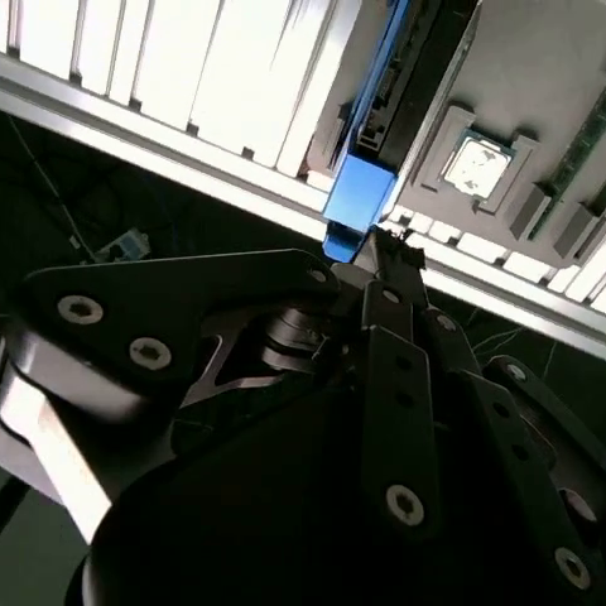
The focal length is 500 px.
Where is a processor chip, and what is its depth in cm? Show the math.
Pixel: (475, 169)
Edges: (462, 192), (491, 142)
Size in pixels = √((491 - 462)² + (192 - 142)²) = 58 px
Real size ≈ 3.5 cm
Depth = focal length · real size / size in pixels = 500 · 3.5 / 58 = 30.2 cm
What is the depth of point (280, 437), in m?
0.08
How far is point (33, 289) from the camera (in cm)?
7.4
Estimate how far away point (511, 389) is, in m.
0.12
